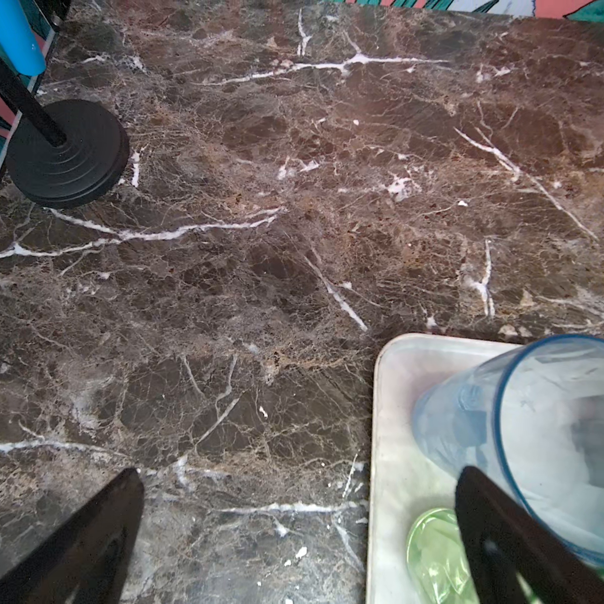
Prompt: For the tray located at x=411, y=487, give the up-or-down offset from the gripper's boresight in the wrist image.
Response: Jog 151mm down.

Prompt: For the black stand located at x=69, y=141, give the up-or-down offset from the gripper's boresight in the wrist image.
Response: Jog 62mm up.

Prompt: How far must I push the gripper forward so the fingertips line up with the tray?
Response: 104mm more.

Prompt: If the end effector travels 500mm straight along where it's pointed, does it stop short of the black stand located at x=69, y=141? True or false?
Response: false

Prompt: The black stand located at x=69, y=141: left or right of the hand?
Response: Left for the black stand located at x=69, y=141.

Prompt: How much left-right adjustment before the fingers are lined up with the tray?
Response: Approximately 87mm right.

